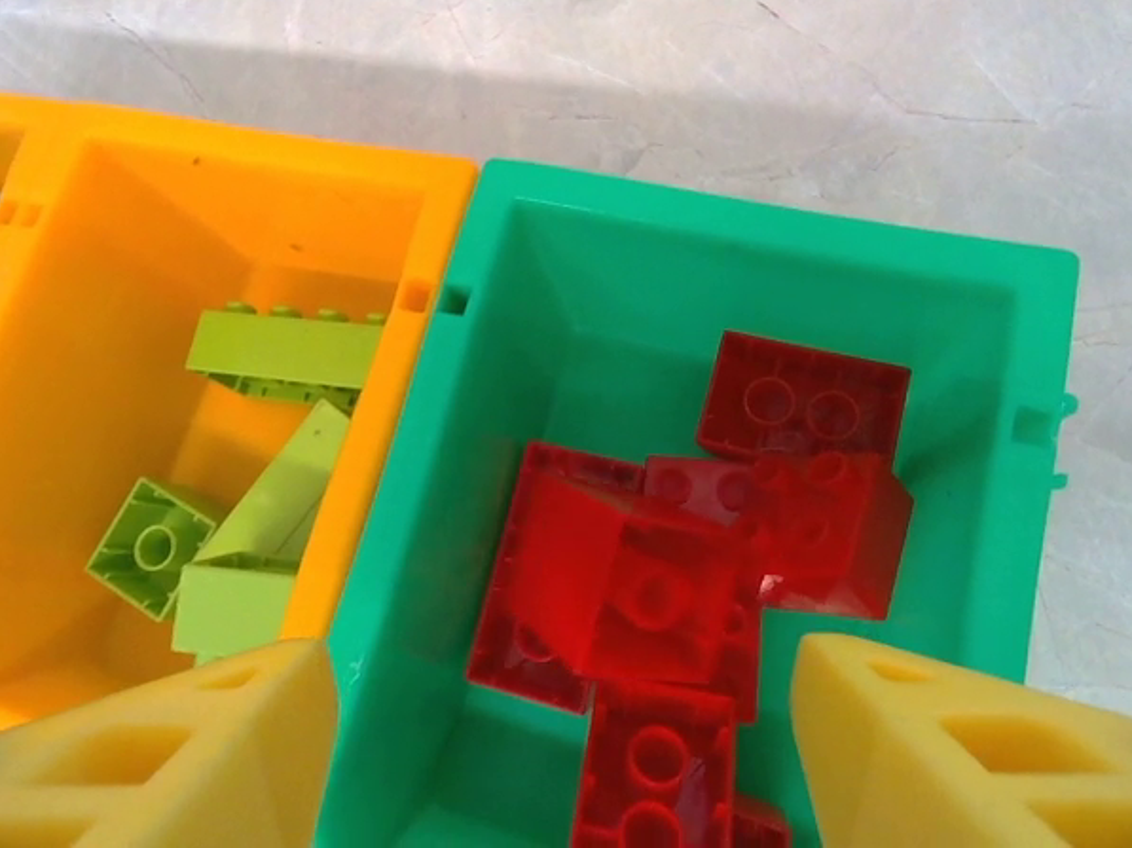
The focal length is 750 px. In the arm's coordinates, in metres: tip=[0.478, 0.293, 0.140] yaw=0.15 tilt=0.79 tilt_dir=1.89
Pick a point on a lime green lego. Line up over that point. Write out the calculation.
Lime green lego: pixel (164, 524)
Going straight down, the gripper lands at: (623, 659)
Offset right in the picture ≈ -0.135 m
Offset up in the picture ≈ 0.038 m
Picture right, in the arm's axes = (cos(yaw), sin(yaw)) = (cos(0.15), sin(0.15)) = (0.989, 0.149)
Picture up, in the arm's axes = (-sin(yaw), cos(yaw)) = (-0.149, 0.989)
Move = offset right × picture right + offset up × picture up = -0.135 × (0.989, 0.149) + 0.038 × (-0.149, 0.989) = (-0.139, 0.017) m
Target = tip + move = (0.478, 0.293) + (-0.139, 0.017) = (0.339, 0.310) m
Length of the move = √((-0.139)² + 0.017²) = 0.140 m
Lined up before moving (within 0.02 m)? 0.140 ≥ 0.02, so no
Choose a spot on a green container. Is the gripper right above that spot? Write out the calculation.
Green container: pixel (592, 289)
Going straight down, the gripper lands at: (623, 659)
Offset right in the picture ≈ -0.004 m
Offset up in the picture ≈ 0.091 m
Picture right, in the arm's axes = (cos(yaw), sin(yaw)) = (cos(0.15), sin(0.15)) = (0.989, 0.149)
Picture up, in the arm's axes = (-sin(yaw), cos(yaw)) = (-0.149, 0.989)
Move = offset right × picture right + offset up × picture up = -0.004 × (0.989, 0.149) + 0.091 × (-0.149, 0.989) = (-0.018, 0.089) m
Target = tip + move = (0.478, 0.293) + (-0.018, 0.089) = (0.460, 0.382) m
Length of the move = √((-0.018)² + 0.089²) = 0.091 m
Lined up (within 0.02 m)? 0.091 ≥ 0.02, so no
